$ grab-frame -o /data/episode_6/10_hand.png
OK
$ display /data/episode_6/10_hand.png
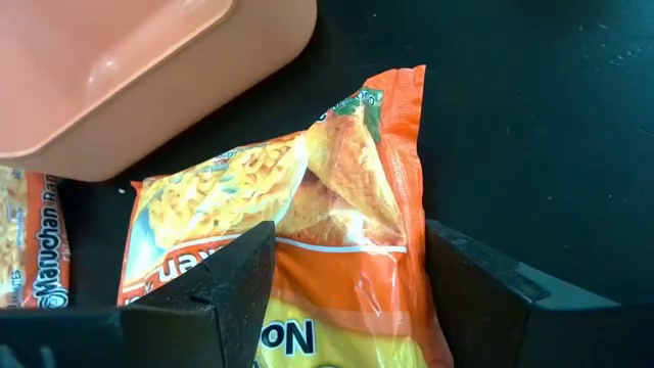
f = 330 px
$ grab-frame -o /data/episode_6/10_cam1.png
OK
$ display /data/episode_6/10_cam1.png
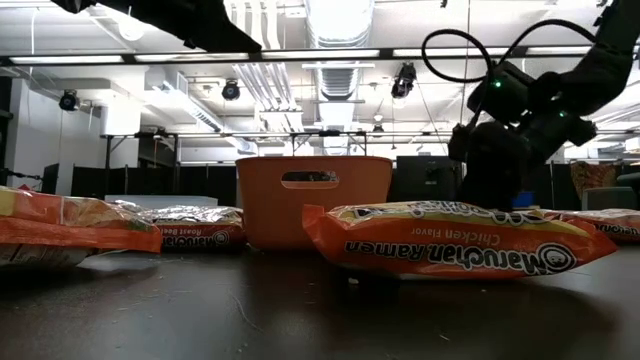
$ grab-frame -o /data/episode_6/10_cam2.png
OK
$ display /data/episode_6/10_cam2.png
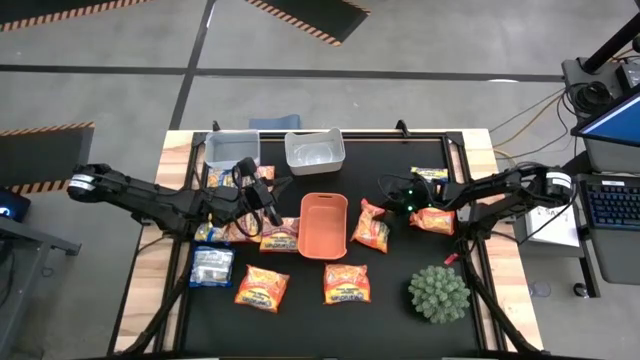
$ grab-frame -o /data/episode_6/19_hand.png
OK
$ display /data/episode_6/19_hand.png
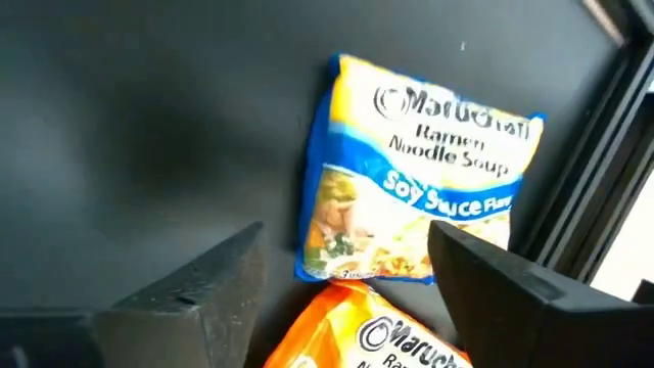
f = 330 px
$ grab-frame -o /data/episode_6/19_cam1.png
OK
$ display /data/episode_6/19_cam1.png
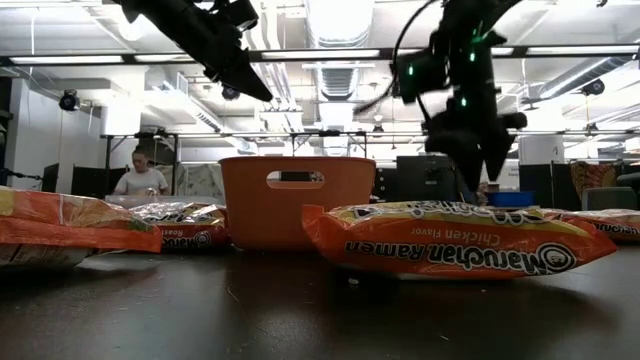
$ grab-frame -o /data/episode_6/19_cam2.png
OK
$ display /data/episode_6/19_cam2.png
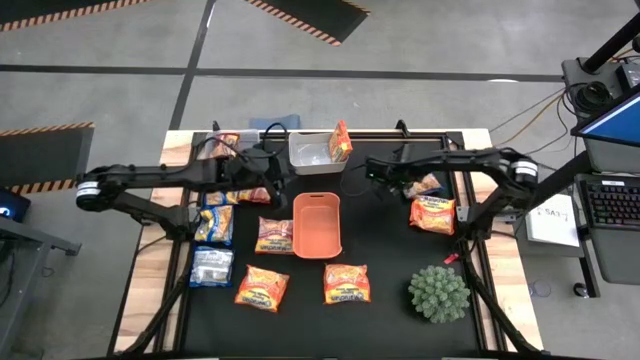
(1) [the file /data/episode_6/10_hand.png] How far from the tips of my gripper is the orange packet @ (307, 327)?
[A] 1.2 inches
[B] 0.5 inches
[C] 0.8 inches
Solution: [A]
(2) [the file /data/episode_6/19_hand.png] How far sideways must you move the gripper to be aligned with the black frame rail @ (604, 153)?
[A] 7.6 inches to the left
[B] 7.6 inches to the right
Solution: [B]
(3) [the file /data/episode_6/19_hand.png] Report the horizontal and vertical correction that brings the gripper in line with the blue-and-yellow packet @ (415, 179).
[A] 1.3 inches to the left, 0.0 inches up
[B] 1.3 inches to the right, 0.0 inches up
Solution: [B]
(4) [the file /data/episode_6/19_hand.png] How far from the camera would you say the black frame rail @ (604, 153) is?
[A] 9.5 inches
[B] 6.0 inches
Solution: [A]
